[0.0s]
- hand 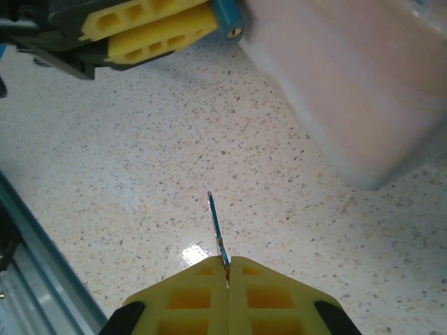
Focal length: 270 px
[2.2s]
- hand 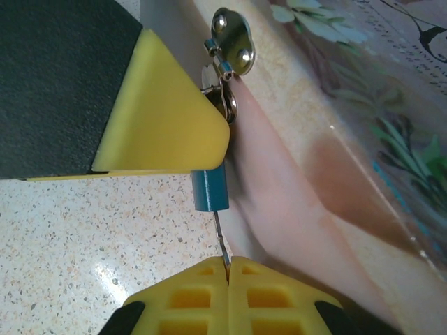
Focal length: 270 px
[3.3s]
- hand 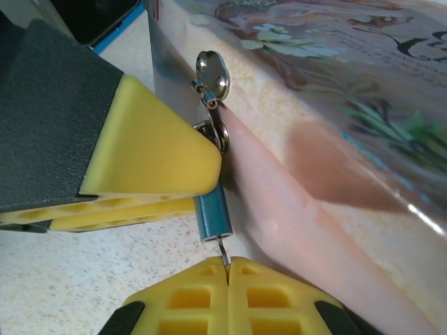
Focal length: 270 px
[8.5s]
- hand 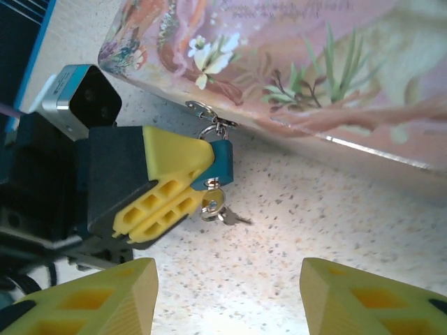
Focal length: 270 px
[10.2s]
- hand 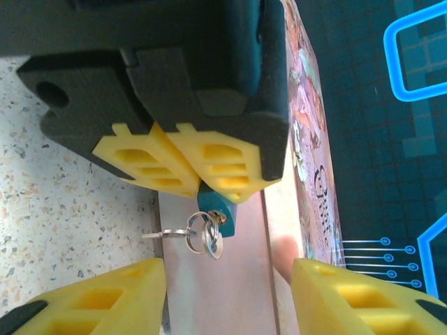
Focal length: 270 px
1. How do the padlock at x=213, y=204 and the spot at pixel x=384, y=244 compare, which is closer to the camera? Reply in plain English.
That would be the padlock at x=213, y=204.
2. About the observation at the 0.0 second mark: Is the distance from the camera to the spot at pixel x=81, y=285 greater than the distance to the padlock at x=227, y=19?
Yes
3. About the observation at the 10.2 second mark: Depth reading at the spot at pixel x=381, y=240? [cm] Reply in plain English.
The depth is 54.6cm.
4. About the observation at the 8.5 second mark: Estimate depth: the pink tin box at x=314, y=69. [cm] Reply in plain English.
10.8cm.
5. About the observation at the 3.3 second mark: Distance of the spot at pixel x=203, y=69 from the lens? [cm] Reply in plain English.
9.1cm.
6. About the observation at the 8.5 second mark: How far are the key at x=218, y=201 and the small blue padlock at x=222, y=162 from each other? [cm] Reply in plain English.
That's roughly 2.3cm.
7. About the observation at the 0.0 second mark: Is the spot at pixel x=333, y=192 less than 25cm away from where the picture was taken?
Yes
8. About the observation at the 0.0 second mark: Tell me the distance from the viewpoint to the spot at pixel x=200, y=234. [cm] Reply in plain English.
The spot at pixel x=200, y=234 sits about 22.5cm away.
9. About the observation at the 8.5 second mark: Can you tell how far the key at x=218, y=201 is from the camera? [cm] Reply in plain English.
Maybe 15.7cm.
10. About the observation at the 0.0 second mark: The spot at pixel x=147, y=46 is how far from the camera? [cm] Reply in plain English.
The spot at pixel x=147, y=46 sits about 14.0cm away.
